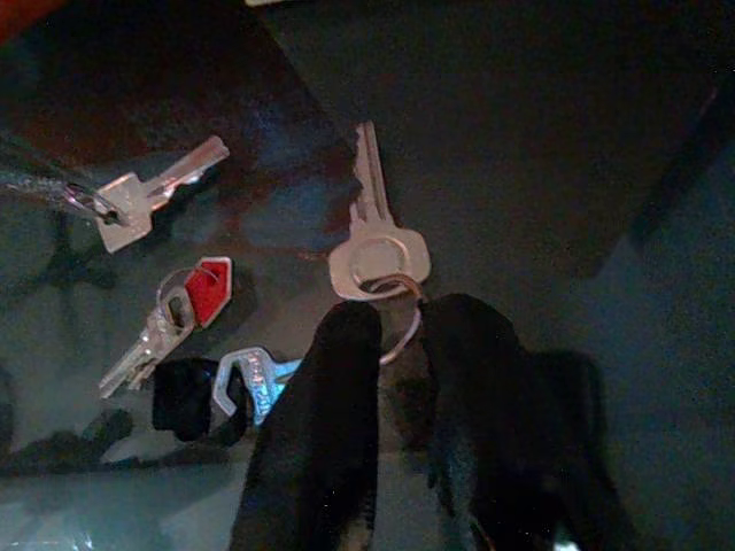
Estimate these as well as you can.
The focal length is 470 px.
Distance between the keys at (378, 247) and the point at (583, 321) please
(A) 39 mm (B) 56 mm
(B)
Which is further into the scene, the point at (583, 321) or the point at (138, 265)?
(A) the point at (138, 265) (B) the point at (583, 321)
(A)
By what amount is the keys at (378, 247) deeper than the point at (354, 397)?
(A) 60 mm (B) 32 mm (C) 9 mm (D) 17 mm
(A)
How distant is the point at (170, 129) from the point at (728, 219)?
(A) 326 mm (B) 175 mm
(B)
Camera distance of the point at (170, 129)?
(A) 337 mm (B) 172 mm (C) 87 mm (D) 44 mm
(B)
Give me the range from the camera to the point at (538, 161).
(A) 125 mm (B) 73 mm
(A)
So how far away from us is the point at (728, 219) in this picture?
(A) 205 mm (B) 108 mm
(B)
